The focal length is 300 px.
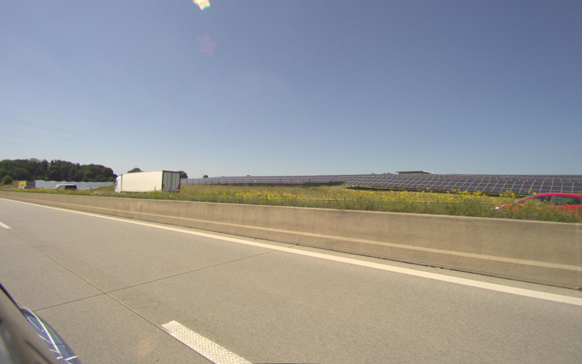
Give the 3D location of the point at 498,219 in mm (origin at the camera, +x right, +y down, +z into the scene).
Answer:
(3439, 602, 4908)

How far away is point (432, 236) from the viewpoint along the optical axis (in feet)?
17.9

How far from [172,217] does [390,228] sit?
332 inches

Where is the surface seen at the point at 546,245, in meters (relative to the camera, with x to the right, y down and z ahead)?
(3.83, 0.92, 4.45)

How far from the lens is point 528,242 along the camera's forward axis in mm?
4582

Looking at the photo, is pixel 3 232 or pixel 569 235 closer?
pixel 569 235

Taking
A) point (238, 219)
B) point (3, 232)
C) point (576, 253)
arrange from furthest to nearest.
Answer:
point (3, 232) > point (238, 219) > point (576, 253)

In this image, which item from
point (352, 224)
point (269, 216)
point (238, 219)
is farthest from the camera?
point (238, 219)

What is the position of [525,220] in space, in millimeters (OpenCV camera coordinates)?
(3705, 596, 4695)

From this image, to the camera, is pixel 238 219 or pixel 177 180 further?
pixel 177 180

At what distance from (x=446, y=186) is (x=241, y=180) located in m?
48.8

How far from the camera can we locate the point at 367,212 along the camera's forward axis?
6.37 meters

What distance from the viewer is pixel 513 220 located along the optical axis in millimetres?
4784

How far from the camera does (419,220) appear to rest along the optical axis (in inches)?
223

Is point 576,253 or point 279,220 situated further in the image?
point 279,220

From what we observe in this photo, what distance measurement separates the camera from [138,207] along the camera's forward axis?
13.6 metres

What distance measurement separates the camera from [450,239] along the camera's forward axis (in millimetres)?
5251

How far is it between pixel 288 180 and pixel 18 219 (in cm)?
5513

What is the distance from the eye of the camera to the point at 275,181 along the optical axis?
69801 mm

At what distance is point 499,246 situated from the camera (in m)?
4.83

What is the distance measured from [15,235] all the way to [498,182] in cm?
5503

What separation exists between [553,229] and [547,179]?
5853 centimetres

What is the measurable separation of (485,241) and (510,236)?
345 millimetres
